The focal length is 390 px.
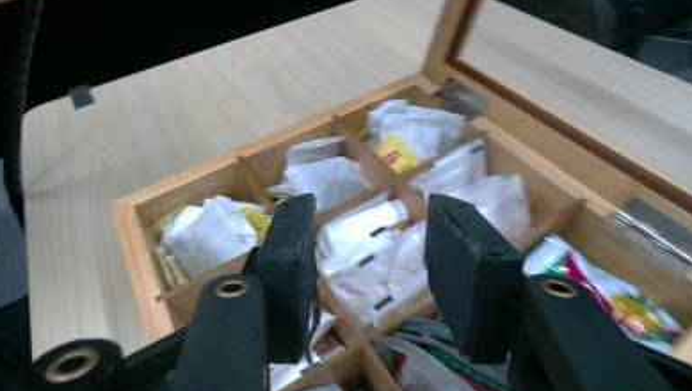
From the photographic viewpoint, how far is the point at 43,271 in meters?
0.282

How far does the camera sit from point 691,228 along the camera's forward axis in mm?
182

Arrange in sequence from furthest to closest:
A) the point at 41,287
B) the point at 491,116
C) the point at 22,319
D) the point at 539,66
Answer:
the point at 539,66, the point at 22,319, the point at 41,287, the point at 491,116

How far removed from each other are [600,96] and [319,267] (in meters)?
0.347

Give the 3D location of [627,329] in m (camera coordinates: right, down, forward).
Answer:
(0.126, 0.060, 0.174)

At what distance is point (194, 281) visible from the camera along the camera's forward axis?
7.38 inches

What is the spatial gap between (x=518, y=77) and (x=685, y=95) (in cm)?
15.3

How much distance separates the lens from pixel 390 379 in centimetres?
15.1

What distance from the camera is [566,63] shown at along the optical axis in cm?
42.7

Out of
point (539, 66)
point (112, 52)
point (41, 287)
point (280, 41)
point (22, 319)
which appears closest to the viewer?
point (41, 287)

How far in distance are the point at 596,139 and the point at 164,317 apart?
0.239 m

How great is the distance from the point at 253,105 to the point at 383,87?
17.5 centimetres

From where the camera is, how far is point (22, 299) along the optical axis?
1.082 ft

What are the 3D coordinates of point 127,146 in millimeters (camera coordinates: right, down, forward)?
(-214, -48, 372)

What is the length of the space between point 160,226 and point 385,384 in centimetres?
16.1

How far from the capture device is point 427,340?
157 millimetres

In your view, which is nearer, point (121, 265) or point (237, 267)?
point (237, 267)

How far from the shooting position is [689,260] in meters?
0.181

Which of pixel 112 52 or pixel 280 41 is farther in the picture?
pixel 112 52

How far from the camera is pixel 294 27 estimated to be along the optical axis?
516 millimetres

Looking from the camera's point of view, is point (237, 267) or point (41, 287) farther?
point (41, 287)

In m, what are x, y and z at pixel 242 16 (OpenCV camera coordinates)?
(-0.280, -0.485, 1.043)

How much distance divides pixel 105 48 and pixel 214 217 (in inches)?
38.15
